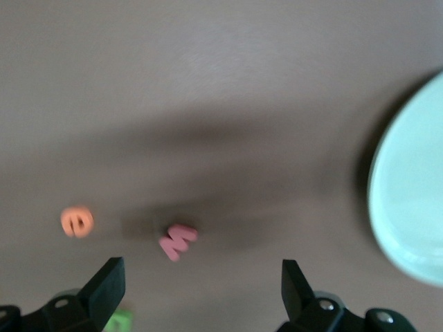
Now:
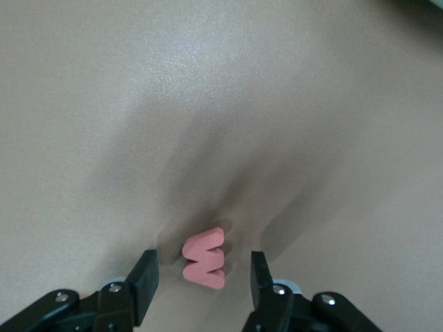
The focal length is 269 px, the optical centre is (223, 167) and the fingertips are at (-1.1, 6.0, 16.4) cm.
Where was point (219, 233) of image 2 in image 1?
[194, 233]
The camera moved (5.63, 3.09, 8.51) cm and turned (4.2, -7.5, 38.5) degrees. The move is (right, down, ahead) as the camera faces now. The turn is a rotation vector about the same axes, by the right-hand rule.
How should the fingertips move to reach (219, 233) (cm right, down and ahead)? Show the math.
Match in image 1: (194, 233)
Lens distortion: small
With the camera's turn undone = (194, 233) rotated by (-4.2, 7.5, -38.5) degrees = (282, 246)
Parallax in x = 282 − 219 = 63 px
Pixels from centre = 282 − 223 = 59 px
Depth = (focal length × move right − pixels from centre × move ahead) / parallax = (269 × 5.63 − 59 × 8.51) / 63 = (1514.47 − 502.09) / 63 = 1012.38 / 63 = 16.1 cm
Right of the camera = (x − centre x) × depth / focal length = (219 − 223) × 16.1 / 269 = -0.2 cm
Down from the camera = (y − centre y) × depth / focal length = (233 − 167) × 16.1 / 269 = 4.0 cm
From the fingertips = (right, down, depth) − fingertips = (-0.2, 4.0, 16.1) − (-1.1, 6.0, 16.4) = (0.9, -2.0, -0.3) cm
Between the fingers? no
